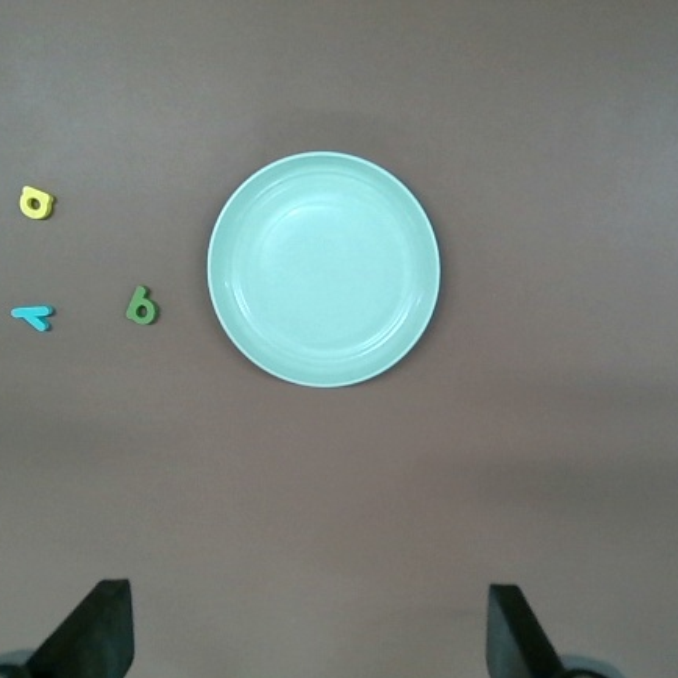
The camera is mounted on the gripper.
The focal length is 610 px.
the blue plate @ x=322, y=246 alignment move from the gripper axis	left: 1.4 centimetres, up: 13.1 centimetres
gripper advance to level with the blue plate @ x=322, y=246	38.4 centimetres
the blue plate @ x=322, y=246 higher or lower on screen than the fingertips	higher
